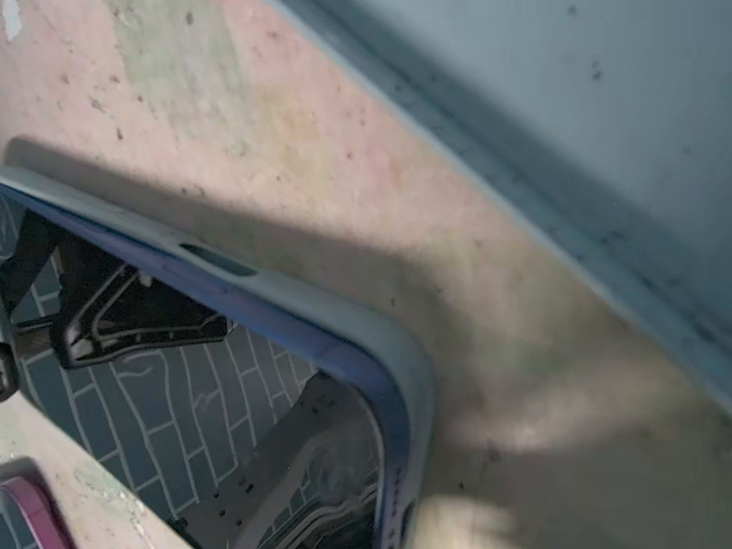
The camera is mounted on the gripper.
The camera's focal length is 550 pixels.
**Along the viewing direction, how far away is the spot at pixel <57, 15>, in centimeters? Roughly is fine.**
Roughly 14 cm from the viewpoint.

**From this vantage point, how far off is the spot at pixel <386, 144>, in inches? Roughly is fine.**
About 4 in.

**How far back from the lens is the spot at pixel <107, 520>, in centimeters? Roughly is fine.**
It's about 20 cm away.

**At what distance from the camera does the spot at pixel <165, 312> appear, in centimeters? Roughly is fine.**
13 cm.

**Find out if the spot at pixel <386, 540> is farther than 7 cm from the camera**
yes

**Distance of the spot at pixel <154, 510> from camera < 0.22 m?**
yes

